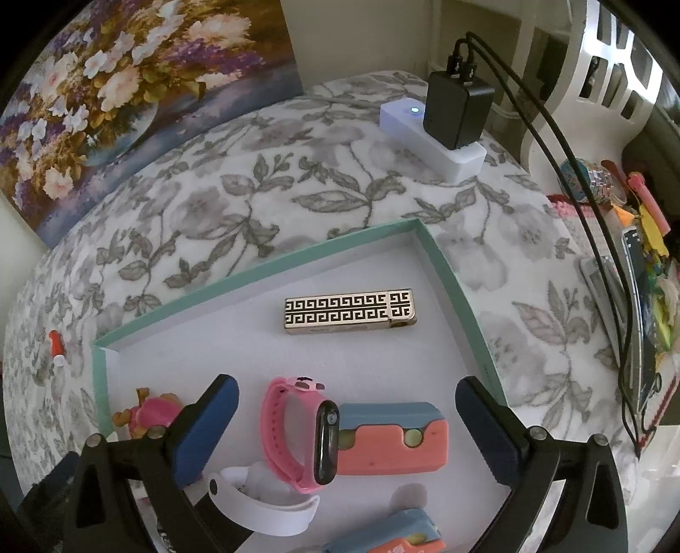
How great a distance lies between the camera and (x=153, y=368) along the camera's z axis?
0.555ft

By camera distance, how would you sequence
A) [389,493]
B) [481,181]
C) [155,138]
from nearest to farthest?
[389,493] < [481,181] < [155,138]

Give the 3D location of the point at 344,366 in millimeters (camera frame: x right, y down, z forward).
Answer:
(0, 42, 161)

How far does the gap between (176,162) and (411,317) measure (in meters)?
0.35

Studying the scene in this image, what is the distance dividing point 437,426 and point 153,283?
0.26 metres

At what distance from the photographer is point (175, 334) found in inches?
7.00

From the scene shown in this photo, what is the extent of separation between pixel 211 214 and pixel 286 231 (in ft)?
0.28

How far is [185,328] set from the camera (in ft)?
0.58

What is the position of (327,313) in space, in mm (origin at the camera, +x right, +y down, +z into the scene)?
(-10, 8, 159)

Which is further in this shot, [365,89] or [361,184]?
[365,89]

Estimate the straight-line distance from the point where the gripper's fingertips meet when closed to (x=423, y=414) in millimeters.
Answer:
50

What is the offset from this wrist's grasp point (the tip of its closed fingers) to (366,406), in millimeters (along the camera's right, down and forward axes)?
(12, 24, 10)

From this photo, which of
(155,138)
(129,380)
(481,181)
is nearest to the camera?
(129,380)

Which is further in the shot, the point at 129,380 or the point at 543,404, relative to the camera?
the point at 129,380

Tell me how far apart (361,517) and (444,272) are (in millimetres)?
168

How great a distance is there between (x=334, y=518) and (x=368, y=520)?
0.073ft

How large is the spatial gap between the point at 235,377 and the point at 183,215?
0.18 meters

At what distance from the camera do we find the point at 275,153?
24.1 centimetres

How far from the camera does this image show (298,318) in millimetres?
160

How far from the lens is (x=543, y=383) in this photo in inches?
5.68

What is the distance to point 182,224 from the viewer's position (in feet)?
0.72

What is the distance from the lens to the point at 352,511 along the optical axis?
0.13 metres

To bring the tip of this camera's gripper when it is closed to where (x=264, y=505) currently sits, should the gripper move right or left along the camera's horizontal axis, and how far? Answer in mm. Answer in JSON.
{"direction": "left", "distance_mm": 41}

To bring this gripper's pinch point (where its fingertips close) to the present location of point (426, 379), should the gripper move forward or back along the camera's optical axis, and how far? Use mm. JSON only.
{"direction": "forward", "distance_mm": 24}

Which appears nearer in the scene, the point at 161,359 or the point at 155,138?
the point at 161,359

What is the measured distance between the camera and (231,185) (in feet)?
0.75

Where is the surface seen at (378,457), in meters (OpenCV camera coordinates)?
(0.018, 0.084, 0.121)
